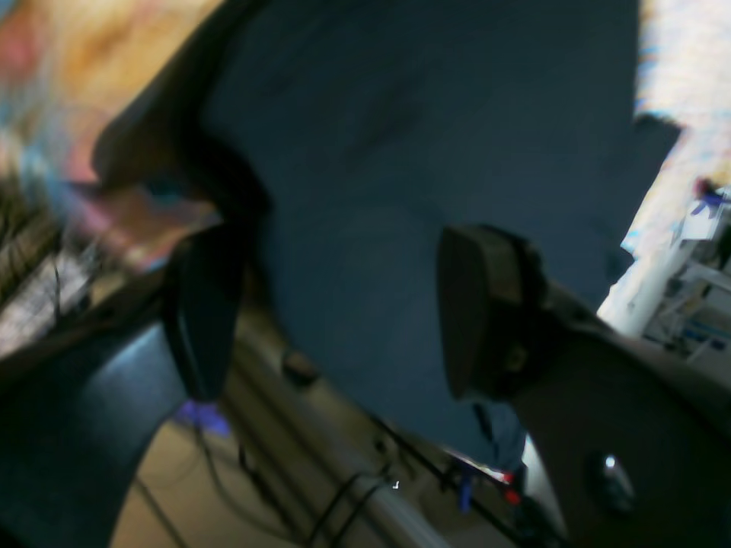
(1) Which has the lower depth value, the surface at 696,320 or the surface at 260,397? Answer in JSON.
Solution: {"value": "surface at 260,397"}
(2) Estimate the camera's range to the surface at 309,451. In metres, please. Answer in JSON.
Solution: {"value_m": 0.343}
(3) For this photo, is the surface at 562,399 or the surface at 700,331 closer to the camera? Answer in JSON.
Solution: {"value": "surface at 562,399"}
